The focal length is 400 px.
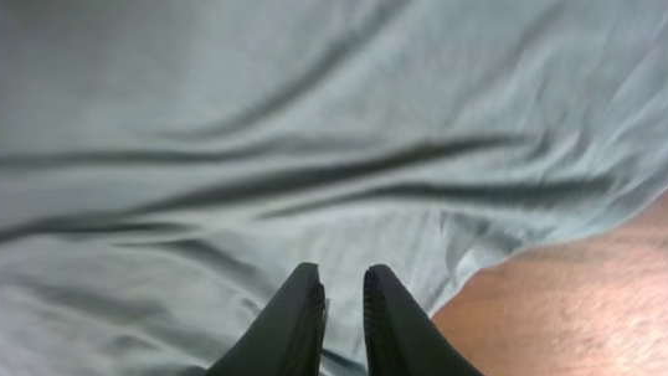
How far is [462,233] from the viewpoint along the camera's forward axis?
0.249 m

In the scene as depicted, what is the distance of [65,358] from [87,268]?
94 mm

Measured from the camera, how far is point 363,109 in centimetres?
24.4

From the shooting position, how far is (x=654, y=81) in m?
0.210

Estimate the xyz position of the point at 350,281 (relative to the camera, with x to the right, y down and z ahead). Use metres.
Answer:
(0.012, 0.063, 0.272)

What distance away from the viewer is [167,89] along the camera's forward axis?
26.8cm

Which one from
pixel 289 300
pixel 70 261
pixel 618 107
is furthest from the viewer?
pixel 70 261

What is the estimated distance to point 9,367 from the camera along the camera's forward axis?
1.178 ft

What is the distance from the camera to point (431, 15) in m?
0.225

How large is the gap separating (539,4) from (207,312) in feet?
0.963

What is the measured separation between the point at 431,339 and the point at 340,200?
199 mm

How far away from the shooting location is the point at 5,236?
0.325 meters

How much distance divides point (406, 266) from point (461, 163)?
0.075 metres

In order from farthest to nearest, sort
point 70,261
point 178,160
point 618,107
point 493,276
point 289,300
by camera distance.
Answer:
point 70,261 → point 178,160 → point 493,276 → point 618,107 → point 289,300

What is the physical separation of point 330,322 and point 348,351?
2.6 centimetres

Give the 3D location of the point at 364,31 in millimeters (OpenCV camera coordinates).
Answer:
(18, -91, 234)

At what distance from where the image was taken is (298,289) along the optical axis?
0.266 ft

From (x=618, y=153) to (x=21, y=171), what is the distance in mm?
405

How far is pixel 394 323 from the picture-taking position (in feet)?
0.220

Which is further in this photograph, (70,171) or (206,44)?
(70,171)

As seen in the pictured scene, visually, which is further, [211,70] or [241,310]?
[241,310]

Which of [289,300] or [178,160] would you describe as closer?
[289,300]

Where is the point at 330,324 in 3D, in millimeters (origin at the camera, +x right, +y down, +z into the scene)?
(-2, 96, 283)
